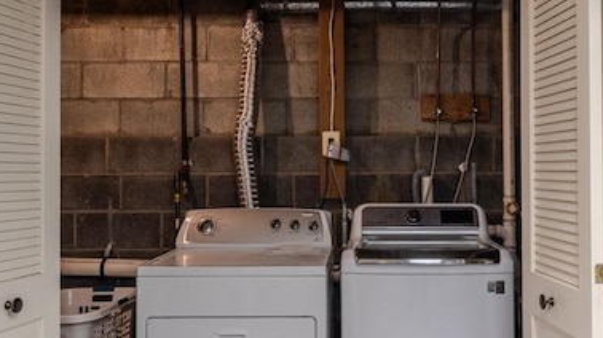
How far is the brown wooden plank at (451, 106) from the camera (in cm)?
289.3
